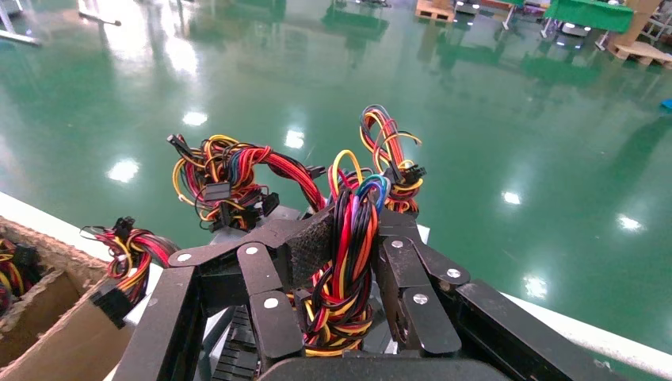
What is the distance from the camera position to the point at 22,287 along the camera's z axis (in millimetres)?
382

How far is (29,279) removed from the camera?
389 millimetres

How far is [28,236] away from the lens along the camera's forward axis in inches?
15.08

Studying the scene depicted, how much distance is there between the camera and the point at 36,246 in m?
0.38

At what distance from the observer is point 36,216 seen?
773 mm

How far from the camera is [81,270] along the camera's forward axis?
0.37 meters

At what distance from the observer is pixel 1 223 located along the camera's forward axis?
39.1 centimetres

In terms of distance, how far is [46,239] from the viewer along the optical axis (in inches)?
15.02
